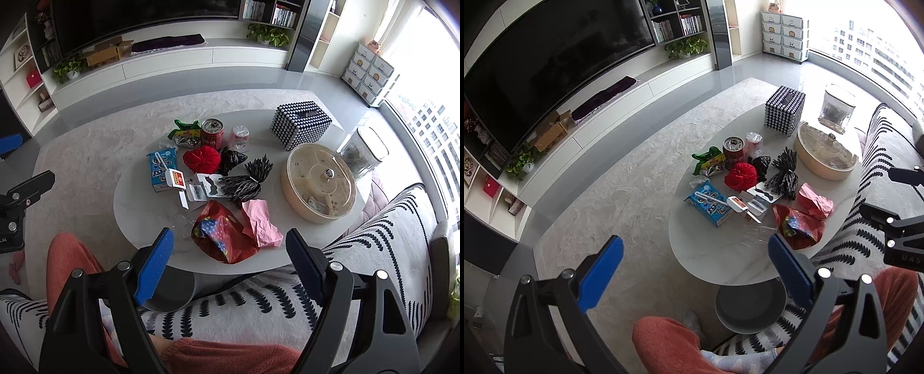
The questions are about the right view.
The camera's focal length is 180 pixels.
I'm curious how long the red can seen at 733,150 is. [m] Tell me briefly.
Approximately 0.081 m.
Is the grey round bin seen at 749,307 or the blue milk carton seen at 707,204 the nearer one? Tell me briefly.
It looks like the blue milk carton is nearer.
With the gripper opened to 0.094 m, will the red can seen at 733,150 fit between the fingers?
yes
